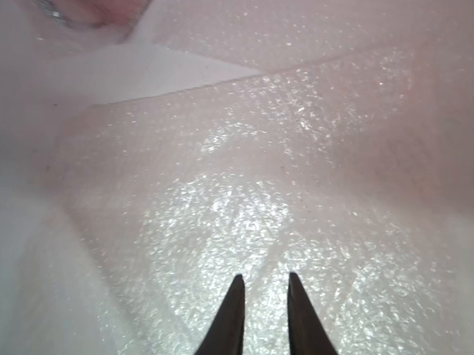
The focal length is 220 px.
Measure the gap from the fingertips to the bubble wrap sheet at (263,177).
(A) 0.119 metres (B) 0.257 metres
A

